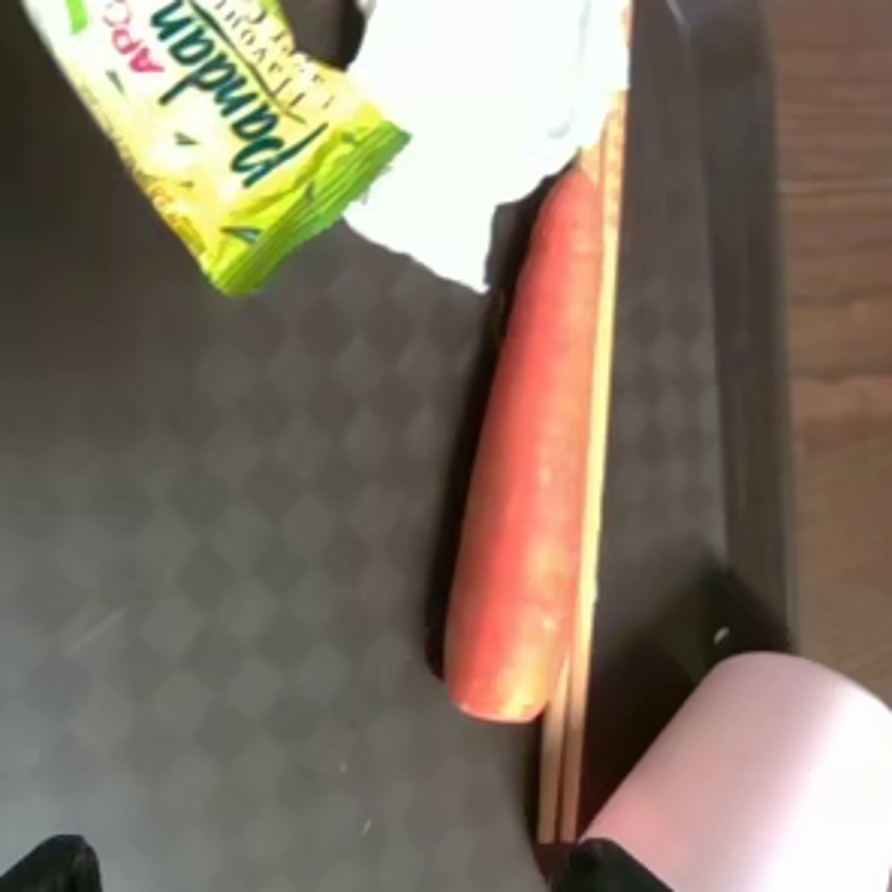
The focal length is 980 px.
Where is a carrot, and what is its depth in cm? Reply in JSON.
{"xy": [519, 559], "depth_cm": 23.2}
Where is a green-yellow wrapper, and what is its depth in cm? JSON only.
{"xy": [251, 137], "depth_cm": 20.9}
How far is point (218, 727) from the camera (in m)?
0.22
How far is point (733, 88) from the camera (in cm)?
29.1
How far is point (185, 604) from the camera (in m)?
0.21
